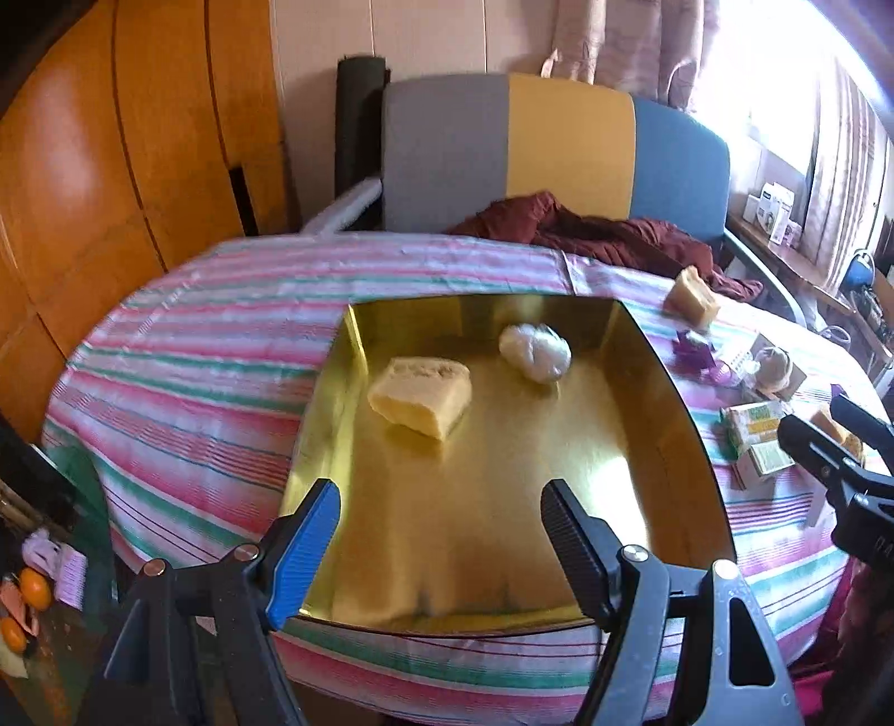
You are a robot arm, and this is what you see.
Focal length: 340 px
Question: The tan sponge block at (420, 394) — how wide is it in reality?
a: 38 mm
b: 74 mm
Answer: b

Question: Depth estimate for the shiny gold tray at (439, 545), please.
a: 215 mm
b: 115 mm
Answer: a

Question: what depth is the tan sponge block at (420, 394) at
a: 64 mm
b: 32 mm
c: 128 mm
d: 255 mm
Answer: d

